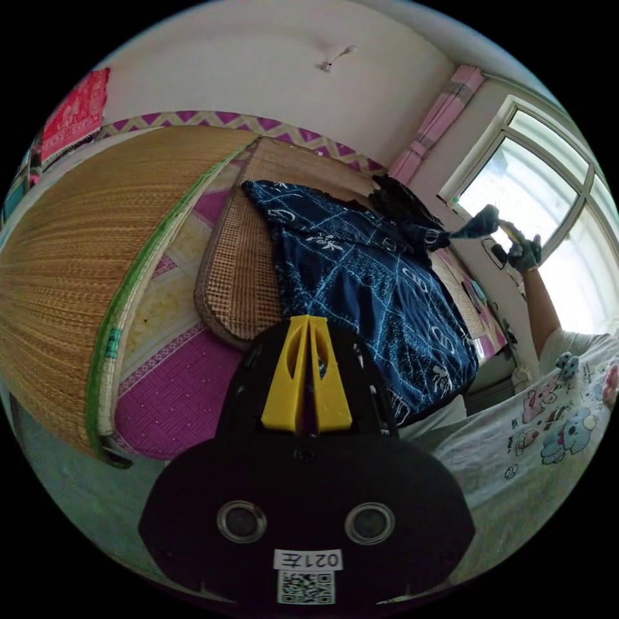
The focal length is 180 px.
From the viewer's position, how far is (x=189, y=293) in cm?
25.8

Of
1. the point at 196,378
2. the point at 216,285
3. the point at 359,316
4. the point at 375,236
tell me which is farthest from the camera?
the point at 375,236

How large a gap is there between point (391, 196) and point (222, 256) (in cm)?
98.9

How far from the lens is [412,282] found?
0.527 meters

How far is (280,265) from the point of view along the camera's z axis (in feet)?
1.096

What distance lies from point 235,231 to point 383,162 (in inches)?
115.79

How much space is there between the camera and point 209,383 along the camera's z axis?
207 mm

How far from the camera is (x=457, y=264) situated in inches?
49.98

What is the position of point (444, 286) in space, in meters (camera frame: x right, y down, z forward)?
(0.562, -0.123, 0.642)

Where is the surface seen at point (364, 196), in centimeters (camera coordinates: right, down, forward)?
(36.0, -80.4, 105.0)

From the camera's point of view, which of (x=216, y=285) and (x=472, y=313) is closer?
(x=216, y=285)

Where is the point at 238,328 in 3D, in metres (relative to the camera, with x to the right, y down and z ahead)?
(-0.104, 0.018, 0.246)

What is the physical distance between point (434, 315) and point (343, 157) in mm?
2582

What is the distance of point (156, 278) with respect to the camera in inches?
9.55

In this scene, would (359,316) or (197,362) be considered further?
(359,316)

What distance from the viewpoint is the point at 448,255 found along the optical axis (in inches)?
48.15

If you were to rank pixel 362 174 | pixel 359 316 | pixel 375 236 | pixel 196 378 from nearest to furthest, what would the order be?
pixel 196 378
pixel 359 316
pixel 375 236
pixel 362 174

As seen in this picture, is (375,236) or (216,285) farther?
(375,236)

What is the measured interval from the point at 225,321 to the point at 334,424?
22.5cm

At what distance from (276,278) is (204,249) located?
16.7 centimetres

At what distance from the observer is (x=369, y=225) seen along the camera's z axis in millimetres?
669

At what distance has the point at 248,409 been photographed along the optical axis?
0.065 metres

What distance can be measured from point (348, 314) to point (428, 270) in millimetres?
596
